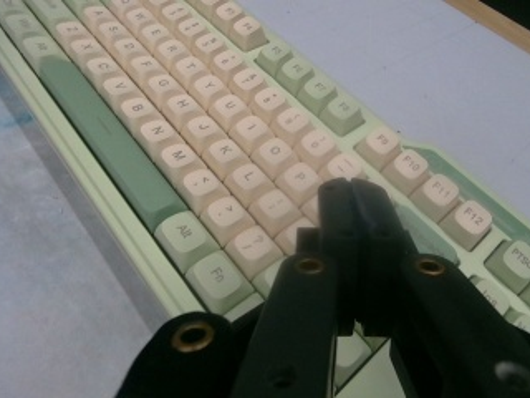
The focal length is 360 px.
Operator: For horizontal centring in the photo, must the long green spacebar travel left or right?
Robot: right
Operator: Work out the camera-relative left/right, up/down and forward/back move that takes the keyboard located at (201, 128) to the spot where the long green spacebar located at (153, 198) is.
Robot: 1.3 centimeters left, 3.4 centimeters down, 2.4 centimeters back
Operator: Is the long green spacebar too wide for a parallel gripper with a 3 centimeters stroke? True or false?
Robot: false
